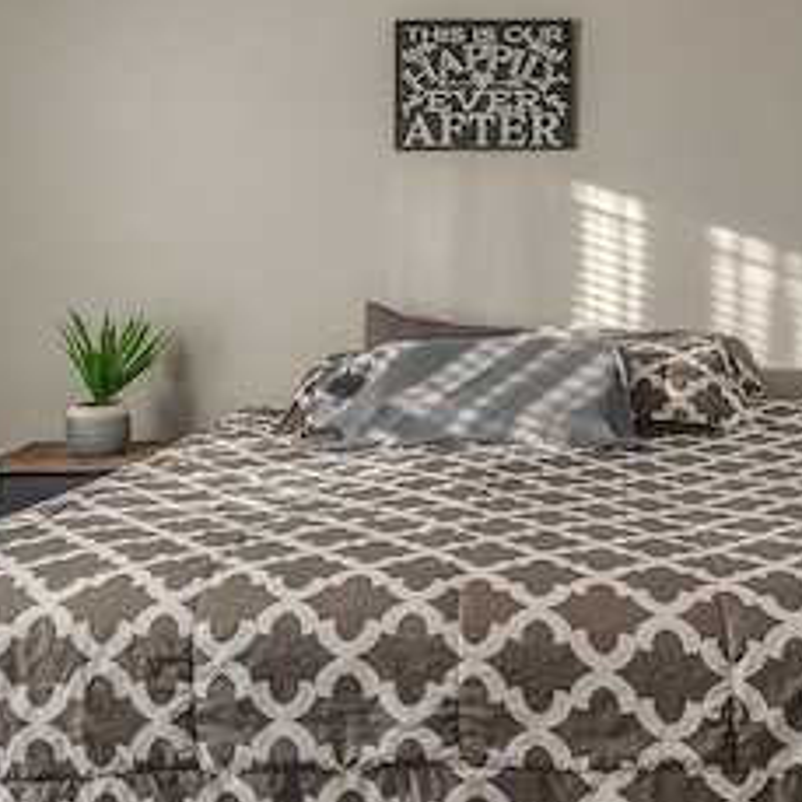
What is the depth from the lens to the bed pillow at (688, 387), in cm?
420.7
